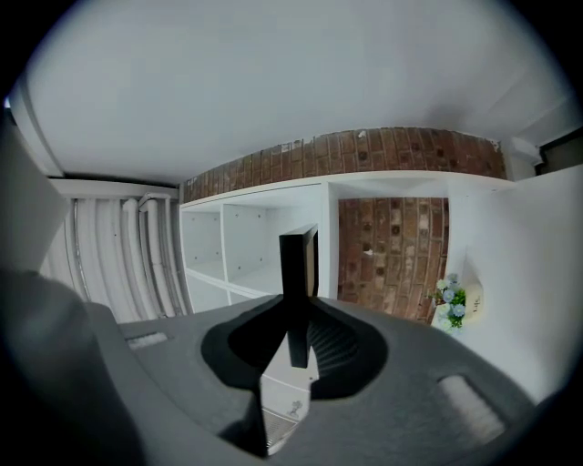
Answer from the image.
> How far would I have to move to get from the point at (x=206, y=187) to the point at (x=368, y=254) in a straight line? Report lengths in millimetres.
That's roughly 1165 mm.
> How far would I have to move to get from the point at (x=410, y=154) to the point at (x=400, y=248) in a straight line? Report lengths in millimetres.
That's roughly 409 mm.
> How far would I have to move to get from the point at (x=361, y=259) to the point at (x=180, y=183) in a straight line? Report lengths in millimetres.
That's roughly 1651 mm.
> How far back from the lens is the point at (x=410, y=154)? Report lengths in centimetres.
Around 43.7 cm.
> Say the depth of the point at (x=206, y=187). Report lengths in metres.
Approximately 0.950 m.
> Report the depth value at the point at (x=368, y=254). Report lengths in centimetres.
Approximately 53.9 cm.
